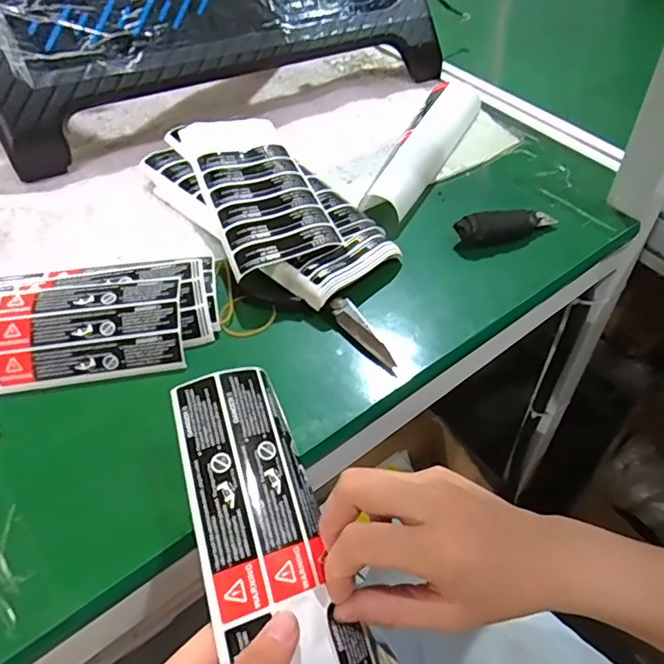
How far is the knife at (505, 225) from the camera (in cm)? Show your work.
Opposite edges: (456, 233), (555, 219)
True size across the view ~ 8.9 cm
Size in the image = sqrt((555 - 456)**2 + (233 - 219)**2) = 100 px
Focal length ~ 530 px
Depth = focal length * true size / size in the image = 530 * 8.9 / 100 = 47.2 cm
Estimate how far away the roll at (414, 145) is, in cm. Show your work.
Opposite edges: (450, 81), (365, 210)
True size across the view ~ 16.3 cm
Size in the image = sqrt((450 - 365)**2 + (210 - 81)**2) = 154 px
Depth = focal length * true size / size in the image = 530 * 16.3 / 154 = 56.1 cm
